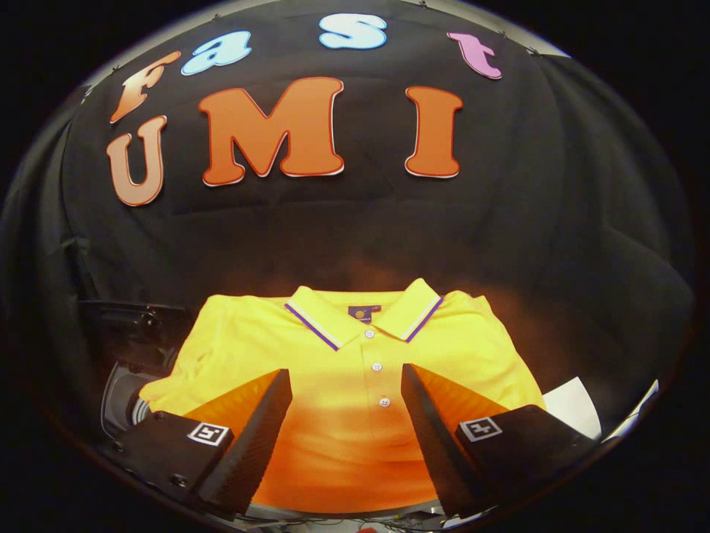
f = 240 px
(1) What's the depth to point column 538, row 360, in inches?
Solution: 34.4 in
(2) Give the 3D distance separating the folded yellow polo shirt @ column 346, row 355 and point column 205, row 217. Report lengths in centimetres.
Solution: 61.0 cm
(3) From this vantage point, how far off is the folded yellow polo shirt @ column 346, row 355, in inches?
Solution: 9.8 in
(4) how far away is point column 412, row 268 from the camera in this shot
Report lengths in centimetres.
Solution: 77.2 cm
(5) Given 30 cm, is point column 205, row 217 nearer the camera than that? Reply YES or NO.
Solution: NO
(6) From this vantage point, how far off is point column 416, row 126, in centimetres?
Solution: 53.9 cm
